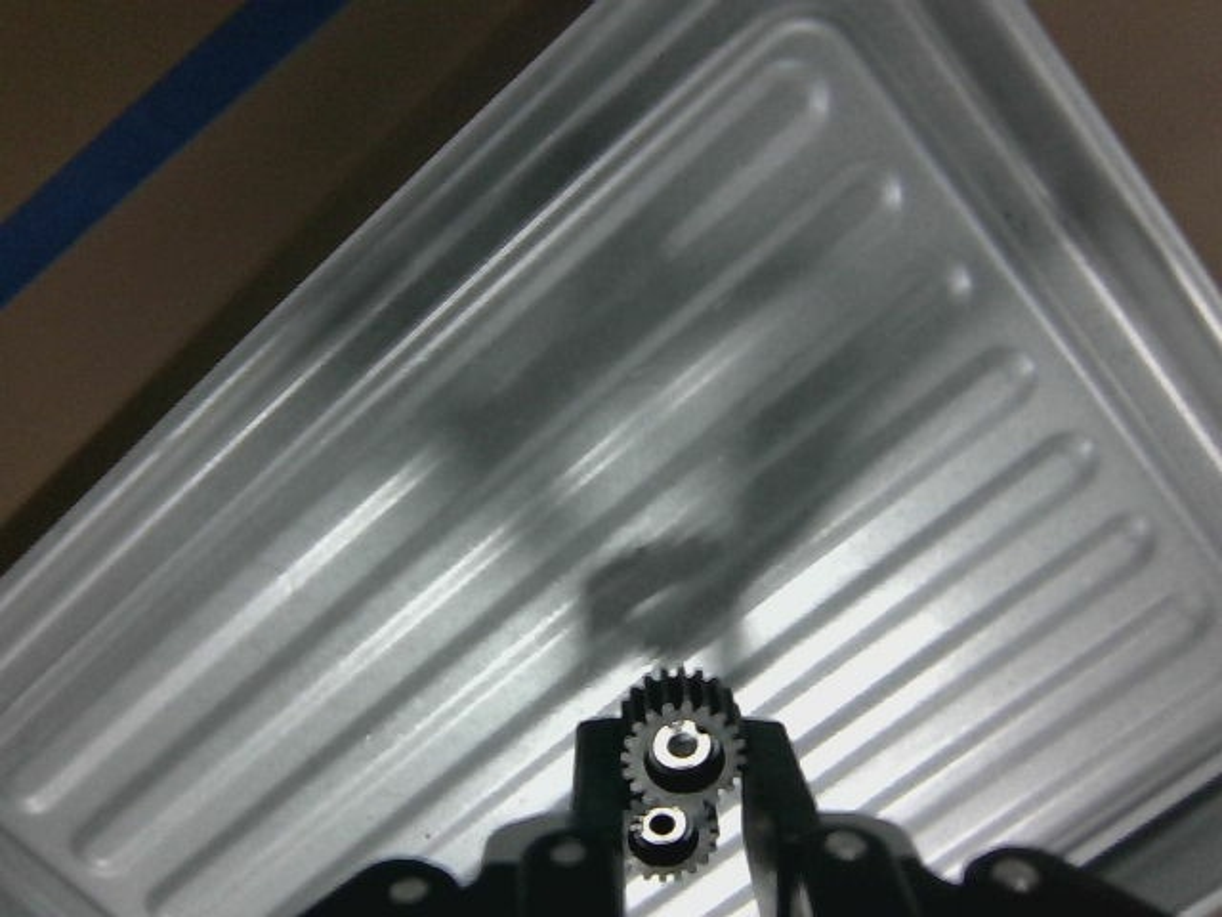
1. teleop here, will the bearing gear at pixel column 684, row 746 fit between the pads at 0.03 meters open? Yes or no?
yes
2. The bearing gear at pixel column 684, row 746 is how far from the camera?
151 millimeters
